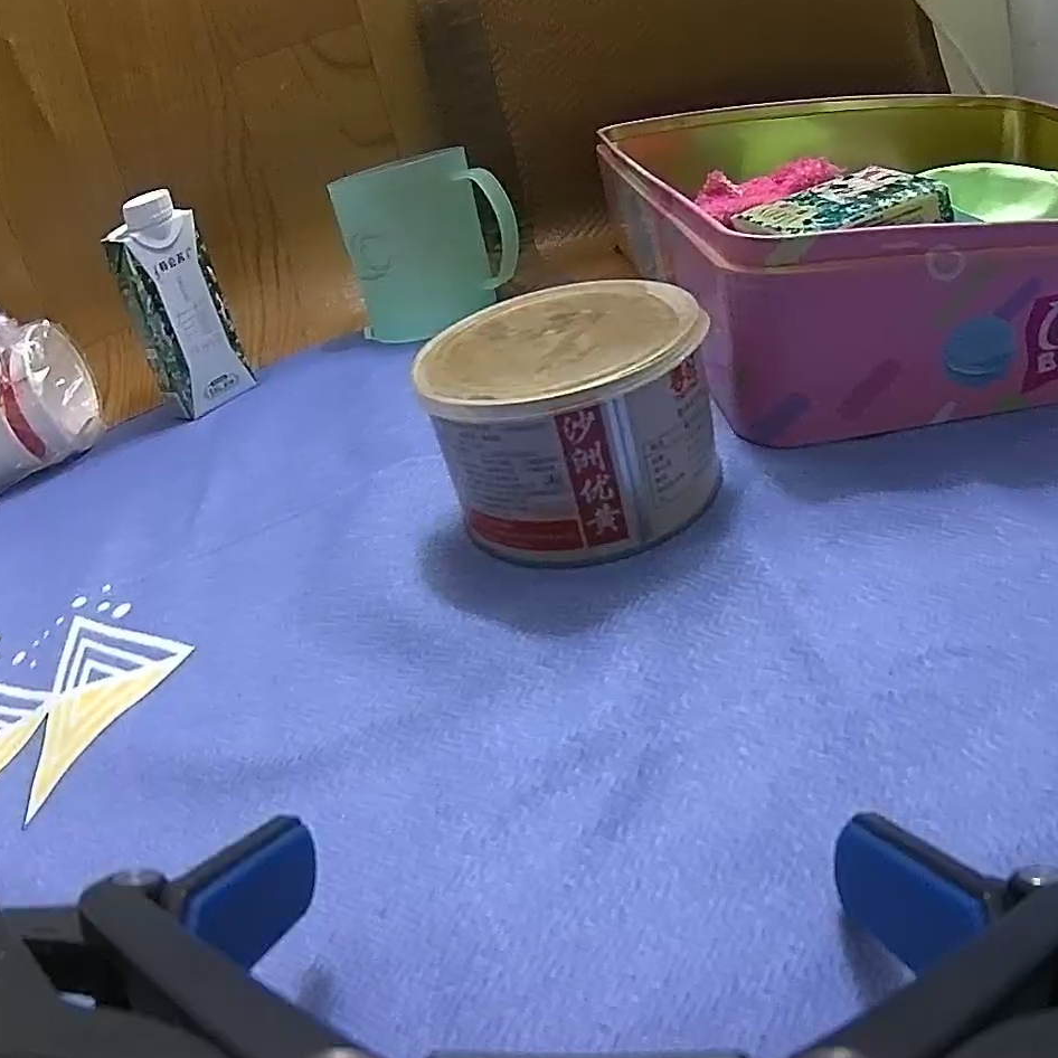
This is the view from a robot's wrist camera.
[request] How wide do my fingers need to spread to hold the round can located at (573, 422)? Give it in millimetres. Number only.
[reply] 77
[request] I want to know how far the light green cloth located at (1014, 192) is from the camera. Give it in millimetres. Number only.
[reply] 305
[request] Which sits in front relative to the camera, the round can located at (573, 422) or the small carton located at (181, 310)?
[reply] round can
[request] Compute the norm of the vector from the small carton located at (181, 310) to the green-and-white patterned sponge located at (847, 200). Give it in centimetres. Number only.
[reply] 34
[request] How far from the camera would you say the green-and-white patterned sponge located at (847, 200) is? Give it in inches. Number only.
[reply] 11
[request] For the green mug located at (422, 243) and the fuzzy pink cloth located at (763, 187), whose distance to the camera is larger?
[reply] green mug
